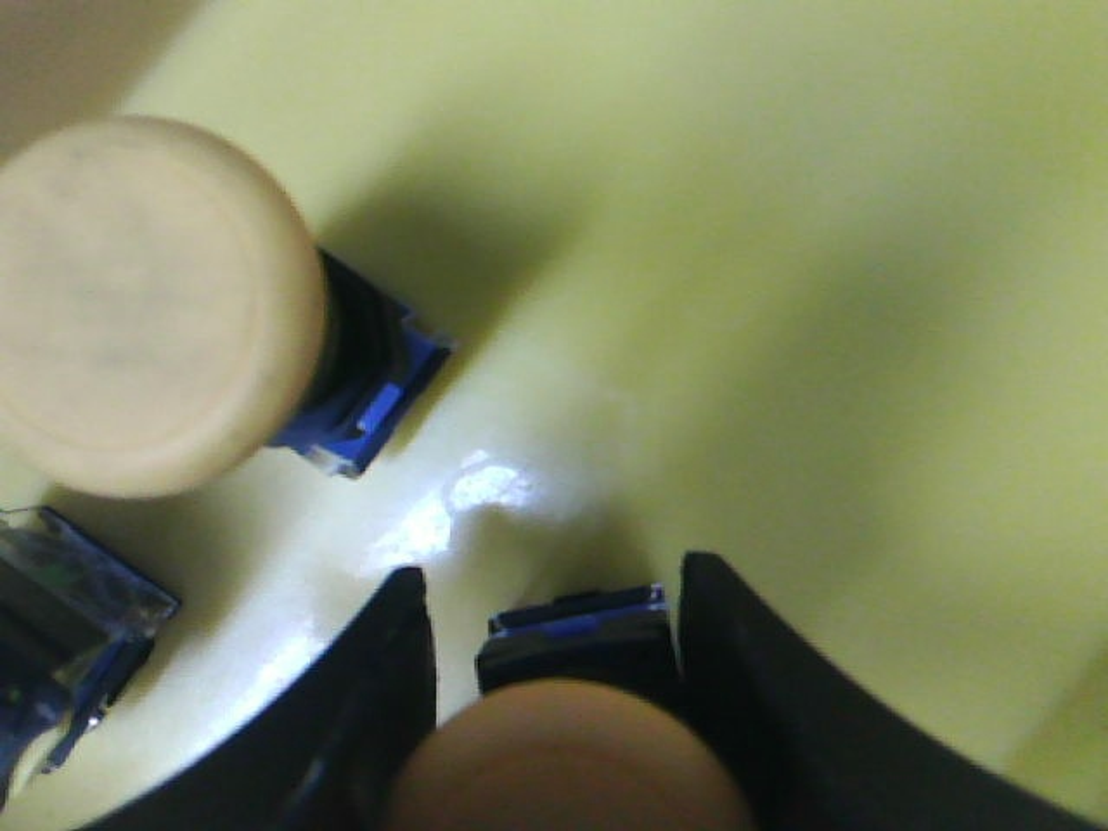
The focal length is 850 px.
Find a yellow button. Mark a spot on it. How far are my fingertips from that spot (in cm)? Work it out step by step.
Where the fingertips would meet: at (570, 629), depth ≈ 11.7 cm
Yellow button: at (163, 289), depth ≈ 8.3 cm
Forward = object depth - fingertip depth = 8.3 - 11.7 = -3.4 cm
Right of the fingertips ≈ -4.0 cm
Down from the fingertips ≈ -4.2 cm
Total distance = sqrt(forward^2 + right^2 + down^2) = sqrt((-3.4)^2 + (-4.0)^2 + (-4.2)^2) = 6.7 cm
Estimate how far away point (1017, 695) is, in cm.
15.2
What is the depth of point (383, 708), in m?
0.084
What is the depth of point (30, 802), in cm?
16.0
